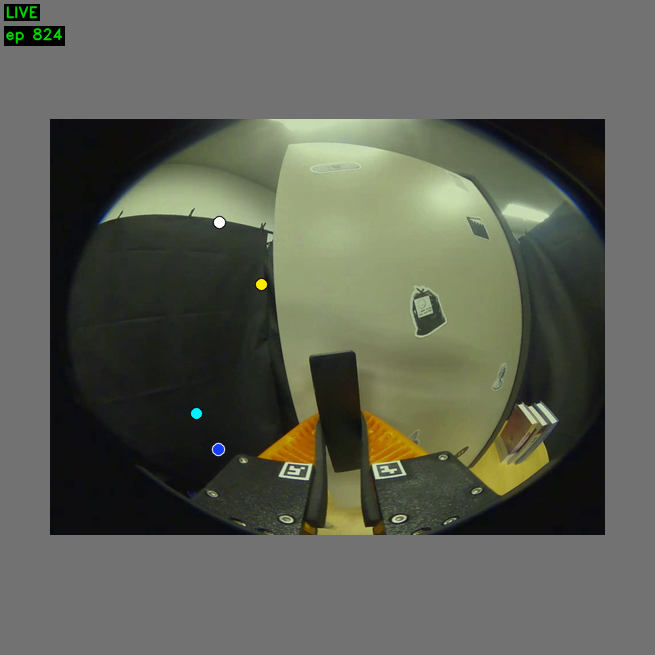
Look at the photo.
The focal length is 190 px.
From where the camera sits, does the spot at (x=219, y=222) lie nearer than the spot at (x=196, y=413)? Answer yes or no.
No.

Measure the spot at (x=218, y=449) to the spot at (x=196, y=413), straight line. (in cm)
24.8 centimeters.

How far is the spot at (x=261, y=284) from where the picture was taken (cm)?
112.2 centimeters.

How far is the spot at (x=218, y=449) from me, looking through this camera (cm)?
64.0 centimeters.

